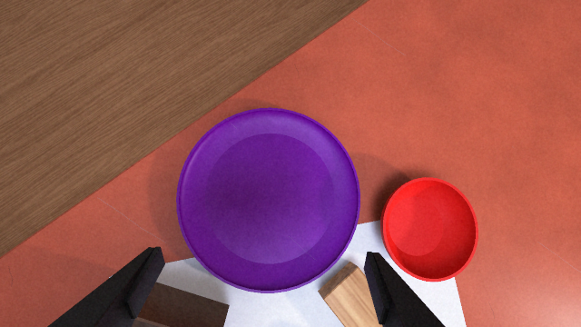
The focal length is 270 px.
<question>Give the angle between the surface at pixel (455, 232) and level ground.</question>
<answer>49 degrees.</answer>
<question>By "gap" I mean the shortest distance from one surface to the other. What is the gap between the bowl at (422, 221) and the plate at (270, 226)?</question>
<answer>2 cm.</answer>
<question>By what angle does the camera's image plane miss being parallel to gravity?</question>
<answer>79 degrees.</answer>
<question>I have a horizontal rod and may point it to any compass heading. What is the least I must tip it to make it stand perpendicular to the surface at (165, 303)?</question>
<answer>0 degrees.</answer>
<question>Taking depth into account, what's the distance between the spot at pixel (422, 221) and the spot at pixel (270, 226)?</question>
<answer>15 cm.</answer>
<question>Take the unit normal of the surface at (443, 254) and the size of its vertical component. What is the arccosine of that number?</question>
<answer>46 degrees.</answer>
